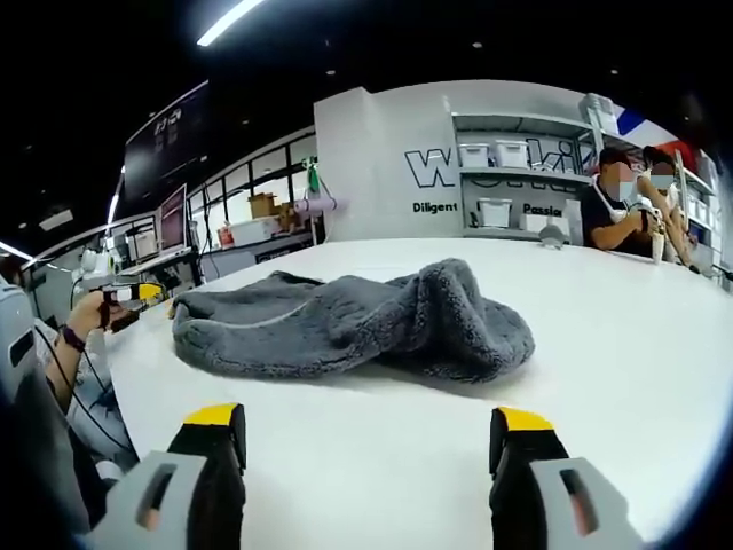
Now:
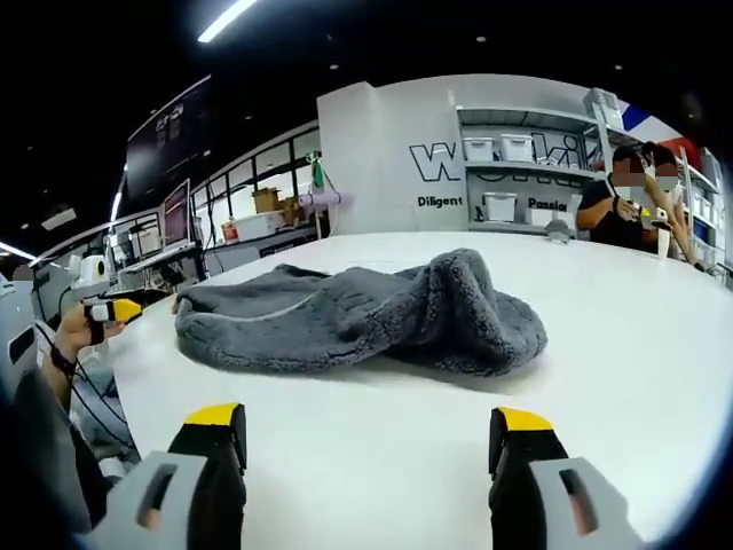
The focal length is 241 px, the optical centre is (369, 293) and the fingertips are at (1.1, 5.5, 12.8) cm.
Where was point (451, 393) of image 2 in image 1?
[441, 399]
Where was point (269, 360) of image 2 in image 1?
[264, 366]
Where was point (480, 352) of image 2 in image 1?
[467, 359]
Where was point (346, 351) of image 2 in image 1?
[337, 358]
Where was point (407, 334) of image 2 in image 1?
[396, 342]
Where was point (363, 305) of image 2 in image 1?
[354, 313]
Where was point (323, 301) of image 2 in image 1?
[316, 309]
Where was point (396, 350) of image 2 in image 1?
[387, 356]
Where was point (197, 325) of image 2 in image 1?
[194, 331]
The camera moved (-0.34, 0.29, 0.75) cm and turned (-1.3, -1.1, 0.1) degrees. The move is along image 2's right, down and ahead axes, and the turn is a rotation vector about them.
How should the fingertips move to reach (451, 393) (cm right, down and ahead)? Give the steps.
In image 1: (441, 399)
Lens distortion: small
With the camera's turn undone = (441, 399) rotated by (1.3, 1.1, -0.1) degrees = (446, 393)
Shift in x = 446 - 451 = -5 px, too small to triangulate
Estimated depth ~ 16.0 cm
Right of the camera ~ 6.1 cm
Down from the camera ~ 7.4 cm
Offset = (right, down, depth) - fingertips = (6.1, 7.4, 16.0) - (1.1, 5.5, 12.8) = (5.0, 1.9, 3.2) cm
Between the fingers? no
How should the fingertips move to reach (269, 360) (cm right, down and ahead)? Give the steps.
In image 1: (264, 366)
Lens distortion: small
With the camera's turn undone = (264, 366) rotated by (1.3, 1.1, -0.1) degrees = (270, 360)
Shift in x = 270 - 269 = 1 px, too small to triangulate
Estimated depth ~ 20.9 cm
Right of the camera ~ -9.4 cm
Down from the camera ~ 6.3 cm
Offset = (right, down, depth) - fingertips = (-9.4, 6.3, 20.9) - (1.1, 5.5, 12.8) = (-10.5, 0.8, 8.1) cm
Between the fingers? no
